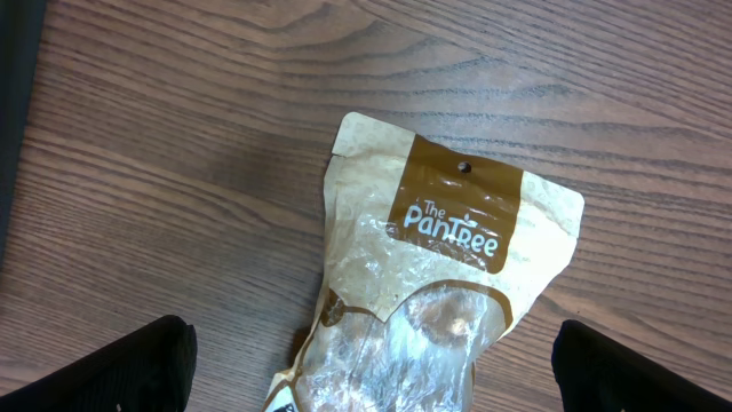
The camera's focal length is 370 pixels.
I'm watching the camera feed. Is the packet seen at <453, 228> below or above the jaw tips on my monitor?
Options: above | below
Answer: above
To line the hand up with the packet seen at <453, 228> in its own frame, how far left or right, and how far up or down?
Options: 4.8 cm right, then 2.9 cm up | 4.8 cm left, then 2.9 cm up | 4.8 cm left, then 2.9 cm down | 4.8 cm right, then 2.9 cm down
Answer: 4.8 cm right, then 2.9 cm down
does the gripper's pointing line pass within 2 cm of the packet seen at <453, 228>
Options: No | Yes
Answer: No
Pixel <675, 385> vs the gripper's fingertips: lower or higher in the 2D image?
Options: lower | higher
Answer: lower
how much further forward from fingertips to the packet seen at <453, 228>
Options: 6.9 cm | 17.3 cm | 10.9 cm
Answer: 10.9 cm
